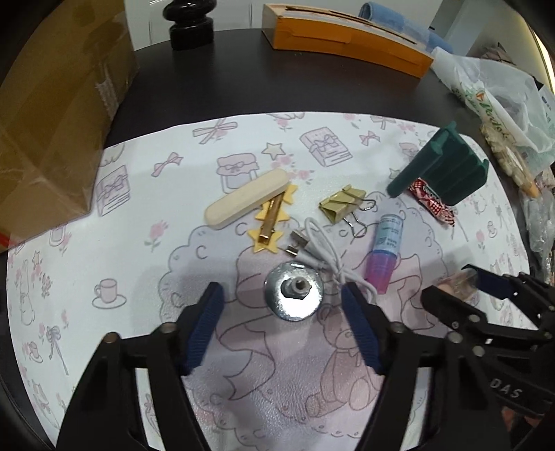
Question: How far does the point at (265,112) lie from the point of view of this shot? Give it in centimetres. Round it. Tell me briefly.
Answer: Roughly 18 cm from the viewpoint.

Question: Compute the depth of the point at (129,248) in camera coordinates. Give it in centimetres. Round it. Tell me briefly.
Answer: About 12 cm.

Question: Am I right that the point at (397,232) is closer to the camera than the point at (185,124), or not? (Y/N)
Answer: Y.

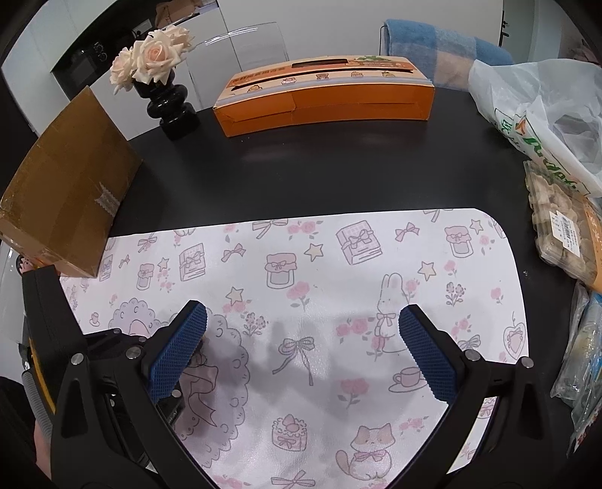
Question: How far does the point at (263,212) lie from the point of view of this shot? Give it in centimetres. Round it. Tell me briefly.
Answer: Roughly 26 cm from the viewpoint.

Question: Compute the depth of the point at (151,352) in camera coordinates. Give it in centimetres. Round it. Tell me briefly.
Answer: About 7 cm.

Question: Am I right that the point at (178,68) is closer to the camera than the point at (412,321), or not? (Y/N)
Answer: N.

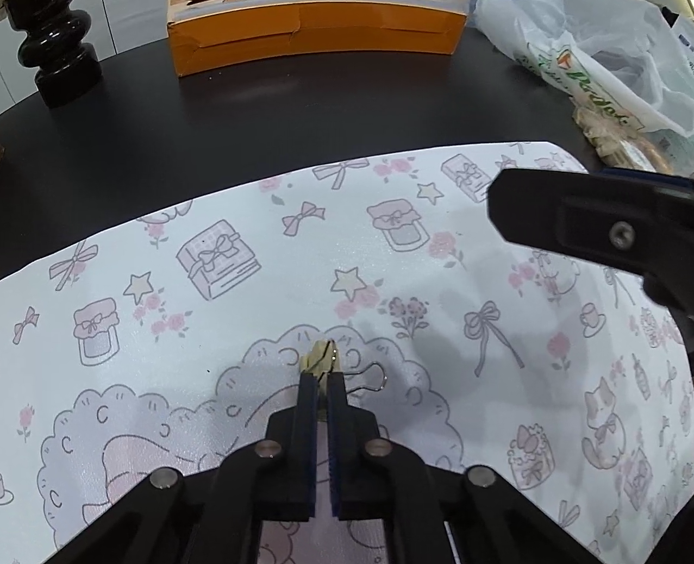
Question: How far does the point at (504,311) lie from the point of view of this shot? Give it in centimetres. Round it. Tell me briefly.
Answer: Roughly 18 cm from the viewpoint.

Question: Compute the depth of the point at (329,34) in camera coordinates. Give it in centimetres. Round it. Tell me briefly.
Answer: About 28 cm.

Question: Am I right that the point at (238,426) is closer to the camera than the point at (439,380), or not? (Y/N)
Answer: Y.

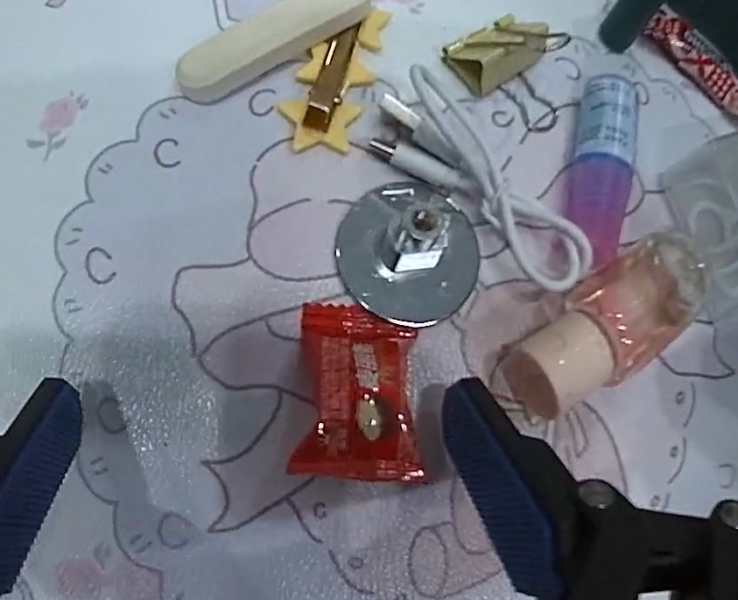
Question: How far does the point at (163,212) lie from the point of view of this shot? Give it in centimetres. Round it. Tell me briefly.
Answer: Roughly 13 cm from the viewpoint.

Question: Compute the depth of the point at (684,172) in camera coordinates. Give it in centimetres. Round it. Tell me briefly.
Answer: About 16 cm.

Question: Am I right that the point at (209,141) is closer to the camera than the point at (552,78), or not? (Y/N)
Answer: Y.

